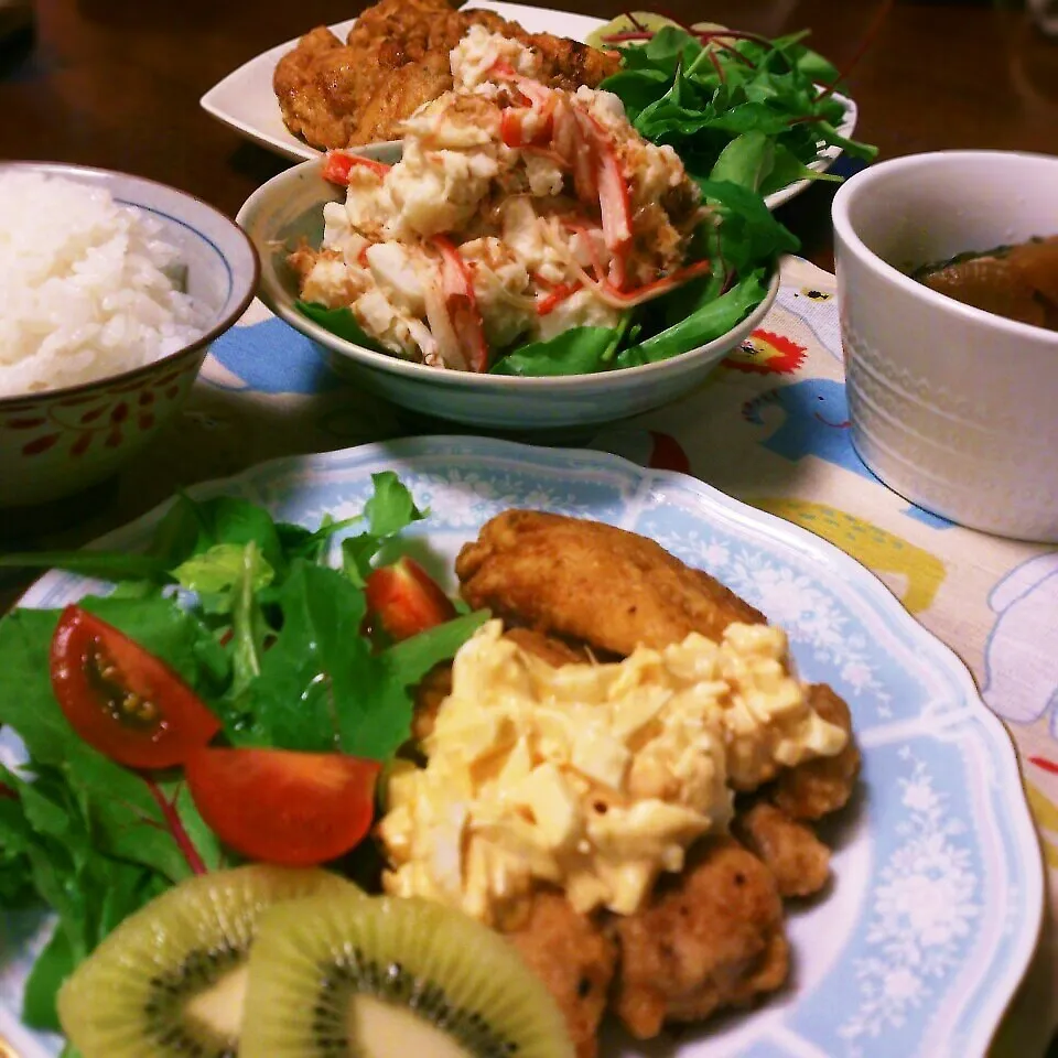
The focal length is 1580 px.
| the egg tartar sauce @ <591, 769> longest dimension | 9.2 centimetres. |
| the fried chicken piece @ <592, 583> span | 7.3 centimetres. |
| the cherry tomato half @ <284, 802> end-to-end length | 3.8 centimetres. |
| camera range to the egg tartar sauce @ <591, 769> | 31.6 centimetres. |
